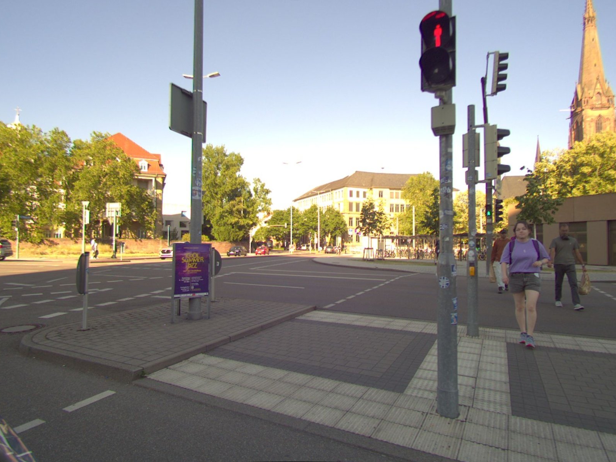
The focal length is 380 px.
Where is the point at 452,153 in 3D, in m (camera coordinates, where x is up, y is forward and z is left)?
(0.62, 3.21, -1.19)

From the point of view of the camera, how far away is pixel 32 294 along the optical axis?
10.3m

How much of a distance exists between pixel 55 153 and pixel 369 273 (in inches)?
2417

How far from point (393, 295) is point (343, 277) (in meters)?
4.70

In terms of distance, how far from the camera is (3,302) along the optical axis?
892 centimetres

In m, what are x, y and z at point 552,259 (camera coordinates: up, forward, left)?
(-0.38, 5.41, -3.38)

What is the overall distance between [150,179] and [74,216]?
20448 mm

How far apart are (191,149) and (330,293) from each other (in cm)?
566

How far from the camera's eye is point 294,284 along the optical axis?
12607mm

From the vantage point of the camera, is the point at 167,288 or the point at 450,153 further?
the point at 167,288

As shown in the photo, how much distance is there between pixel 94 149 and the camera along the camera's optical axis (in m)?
57.3

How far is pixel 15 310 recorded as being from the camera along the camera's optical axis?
785 cm

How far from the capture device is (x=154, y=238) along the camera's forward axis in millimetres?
75954

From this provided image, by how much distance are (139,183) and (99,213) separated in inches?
688

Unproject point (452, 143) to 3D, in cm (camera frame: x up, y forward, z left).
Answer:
(71, 322, -120)

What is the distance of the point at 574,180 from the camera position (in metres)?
67.8

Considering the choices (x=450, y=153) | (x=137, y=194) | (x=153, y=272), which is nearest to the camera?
(x=450, y=153)

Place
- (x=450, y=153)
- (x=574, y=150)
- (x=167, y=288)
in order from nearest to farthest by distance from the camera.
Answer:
(x=450, y=153)
(x=167, y=288)
(x=574, y=150)

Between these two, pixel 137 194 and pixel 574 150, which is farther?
pixel 574 150

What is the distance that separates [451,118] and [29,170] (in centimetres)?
6515

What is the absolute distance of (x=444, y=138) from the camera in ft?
10.7

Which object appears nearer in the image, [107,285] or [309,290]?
[309,290]

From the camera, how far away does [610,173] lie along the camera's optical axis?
201 feet
